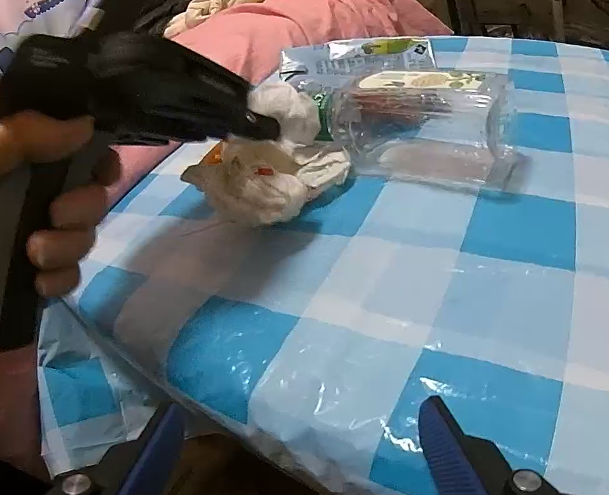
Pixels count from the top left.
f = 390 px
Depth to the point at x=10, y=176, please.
124 millimetres
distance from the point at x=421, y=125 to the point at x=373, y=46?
128 millimetres
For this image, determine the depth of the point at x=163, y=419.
94 millimetres
